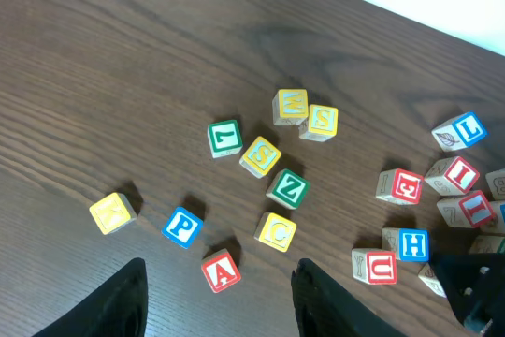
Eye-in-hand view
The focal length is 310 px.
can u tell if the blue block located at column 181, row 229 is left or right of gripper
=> Left.
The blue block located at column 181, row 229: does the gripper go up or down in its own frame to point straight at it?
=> Down.
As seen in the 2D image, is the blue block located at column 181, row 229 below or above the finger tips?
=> Above.
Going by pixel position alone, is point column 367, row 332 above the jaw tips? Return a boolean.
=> False.
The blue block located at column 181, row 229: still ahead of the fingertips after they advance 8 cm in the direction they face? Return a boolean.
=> True
